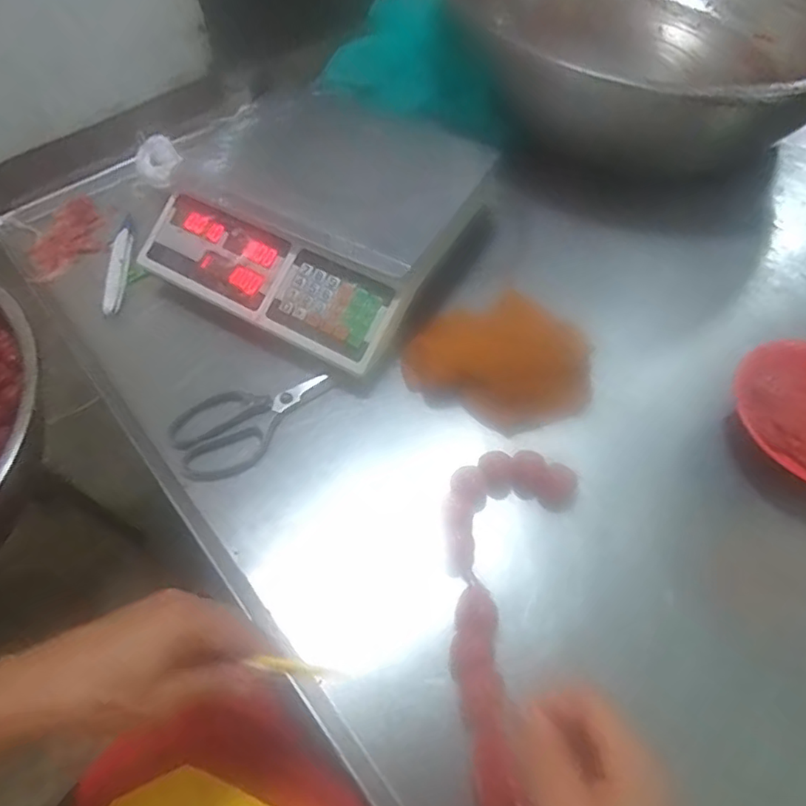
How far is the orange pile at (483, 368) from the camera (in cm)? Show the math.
Opposite edges: (400, 363), (590, 365)
True span parallel to the image plane ≈ 20.5 cm
Span in the image = √((590 - 400)² + (365 - 363)²) = 190 px
Focal length ≈ 580 px
Distance from the camera = focal length · true span / span in the image = 580 · 20.5 / 190 = 62.6 cm
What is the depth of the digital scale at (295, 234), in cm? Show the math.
Opposite edges: (150, 136), (432, 278)
True span parallel to the image plane ≈ 36.7 cm
Span in the image = √((432 - 150)² + (278 - 136)²) = 316 px
Distance from the camera = focal length · true span / span in the image = 580 · 36.7 / 316 = 67.4 cm
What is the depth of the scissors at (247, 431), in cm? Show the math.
Opposite edges: (174, 449), (332, 381)
True span parallel to the image plane ≈ 18.3 cm
Span in the image = √((332 - 174)² + (449 - 381)²) = 172 px
Distance from the camera = focal length · true span / span in the image = 580 · 18.3 / 172 = 61.7 cm
